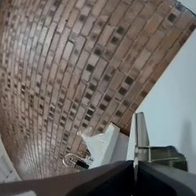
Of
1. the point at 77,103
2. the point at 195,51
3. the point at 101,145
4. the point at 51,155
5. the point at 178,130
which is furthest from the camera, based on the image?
the point at 51,155

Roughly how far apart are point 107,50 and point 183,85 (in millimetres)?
469

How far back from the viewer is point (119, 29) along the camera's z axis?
54.1cm

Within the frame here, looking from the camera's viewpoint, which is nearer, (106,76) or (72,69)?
(106,76)

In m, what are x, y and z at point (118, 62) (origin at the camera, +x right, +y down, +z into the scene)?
(0.106, -0.201, 0.608)

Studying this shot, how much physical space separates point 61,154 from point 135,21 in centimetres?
140.6

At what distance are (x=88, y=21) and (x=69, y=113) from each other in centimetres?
64.3

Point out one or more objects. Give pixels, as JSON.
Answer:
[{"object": "blade", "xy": [139, 130]}]

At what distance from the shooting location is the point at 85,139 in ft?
2.486

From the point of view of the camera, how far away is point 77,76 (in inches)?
29.24

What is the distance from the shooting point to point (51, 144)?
3.940ft

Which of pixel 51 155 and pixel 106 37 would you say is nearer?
pixel 106 37

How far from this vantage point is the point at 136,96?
63.8cm

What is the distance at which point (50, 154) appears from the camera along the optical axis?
1.321 meters

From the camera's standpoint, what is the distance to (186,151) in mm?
126

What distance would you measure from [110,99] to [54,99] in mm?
460

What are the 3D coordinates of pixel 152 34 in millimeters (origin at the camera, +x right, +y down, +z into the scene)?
(253, -334, 482)

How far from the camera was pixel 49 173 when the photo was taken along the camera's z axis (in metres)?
1.673
